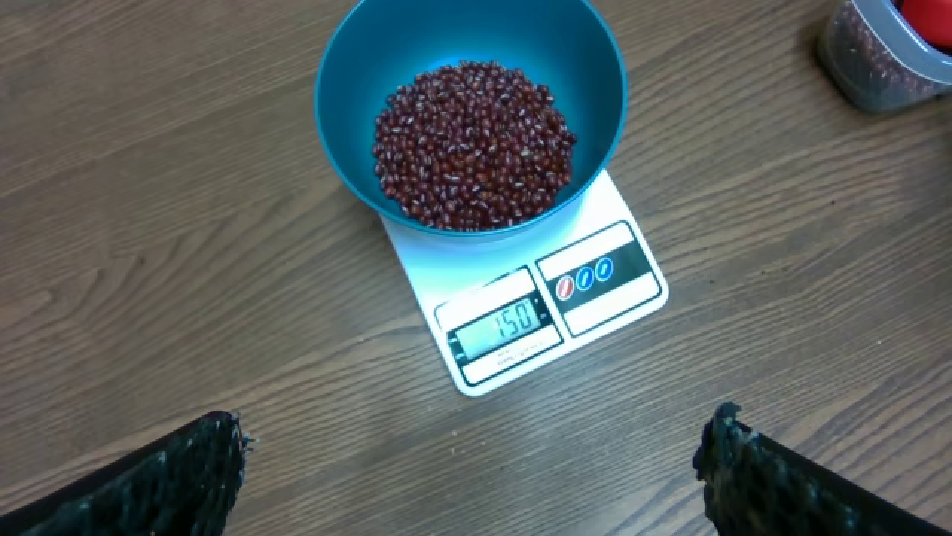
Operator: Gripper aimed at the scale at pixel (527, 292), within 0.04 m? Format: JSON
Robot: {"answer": false}
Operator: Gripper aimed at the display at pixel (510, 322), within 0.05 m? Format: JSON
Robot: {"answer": false}
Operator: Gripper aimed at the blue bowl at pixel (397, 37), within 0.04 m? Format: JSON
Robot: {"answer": false}
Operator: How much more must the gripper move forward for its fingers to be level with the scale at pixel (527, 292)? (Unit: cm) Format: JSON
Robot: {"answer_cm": 20.5}
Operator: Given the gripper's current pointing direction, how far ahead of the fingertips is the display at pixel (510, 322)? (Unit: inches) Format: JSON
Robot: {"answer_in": 7.7}
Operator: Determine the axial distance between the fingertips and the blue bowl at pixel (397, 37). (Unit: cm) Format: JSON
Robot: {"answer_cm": 26.6}
